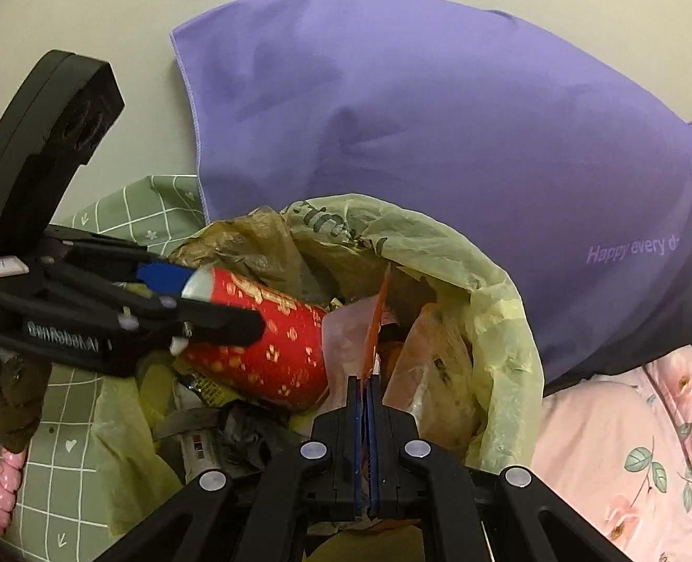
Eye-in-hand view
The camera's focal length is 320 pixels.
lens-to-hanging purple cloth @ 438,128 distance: 230 millimetres
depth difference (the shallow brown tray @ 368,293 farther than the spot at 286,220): Can't see any shallow brown tray
